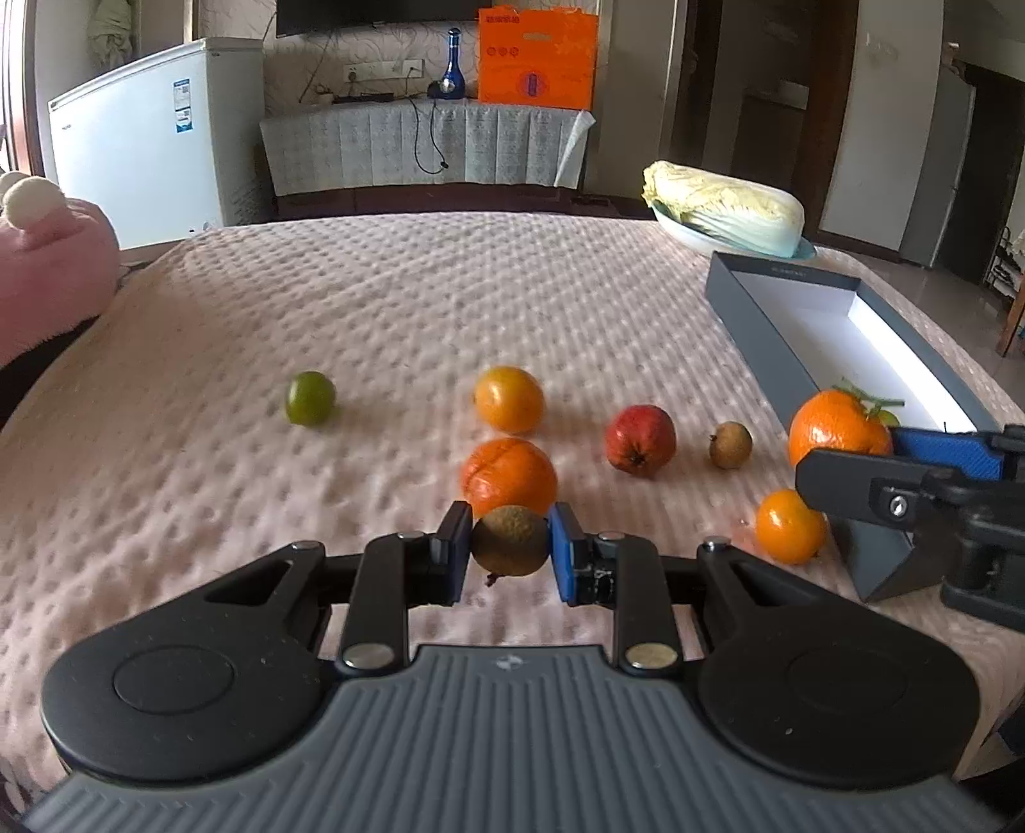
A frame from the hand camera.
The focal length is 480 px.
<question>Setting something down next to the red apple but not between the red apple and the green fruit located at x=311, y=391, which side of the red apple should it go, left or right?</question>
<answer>right</answer>
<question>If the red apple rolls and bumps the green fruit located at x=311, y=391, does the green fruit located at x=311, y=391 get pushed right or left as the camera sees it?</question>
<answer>left</answer>
